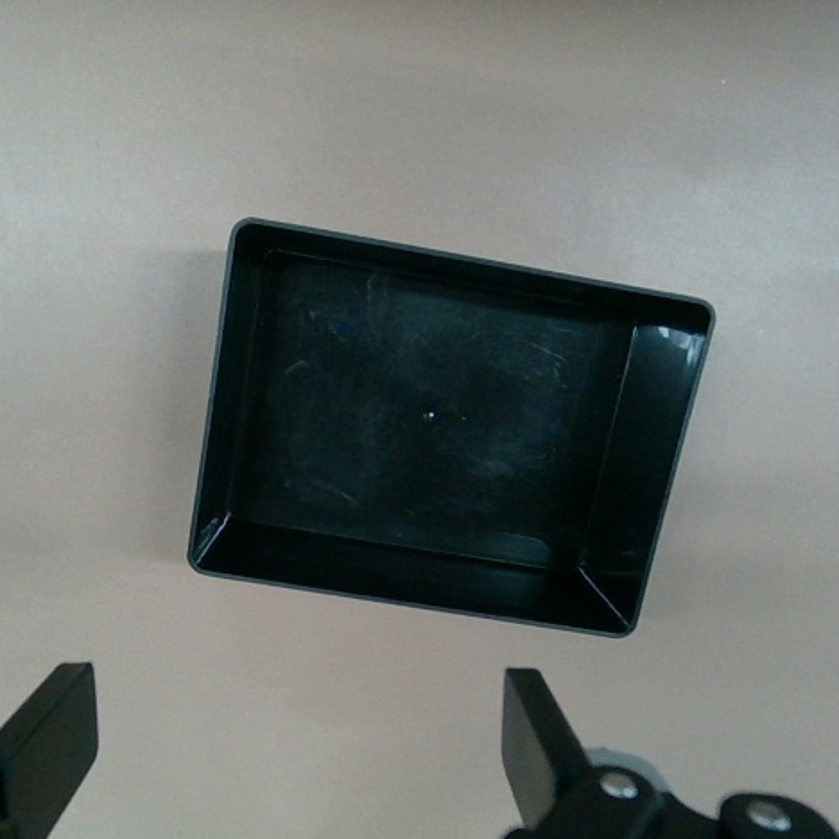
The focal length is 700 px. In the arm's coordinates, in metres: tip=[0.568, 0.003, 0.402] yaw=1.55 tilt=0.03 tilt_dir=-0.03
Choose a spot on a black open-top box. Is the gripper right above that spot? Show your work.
Black open-top box: pixel (445, 431)
Spot straight below the gripper: (334, 435)
Offset right in the image ≈ 0.090 m
Offset up in the image ≈ 0.002 m
Image right, in the arm's axes = (cos(yaw), sin(yaw)) = (cos(1.55), sin(1.55)) = (0.021, 1.000)
Image up, in the arm's axes = (-sin(yaw), cos(yaw)) = (-1.000, 0.021)
Move = offset right × image right + offset up × image up = 0.090 × (0.021, 1.000) + 0.002 × (-1.000, 0.021) = (0.000, 0.090) m
Goal = tip + move = (0.568, 0.003) + (0.000, 0.090) = (0.568, 0.093) m
Distance to move = √(0.000² + 0.090²) = 0.090 m
Lined up (within 0.02 m)? 0.090 ≥ 0.02, so no
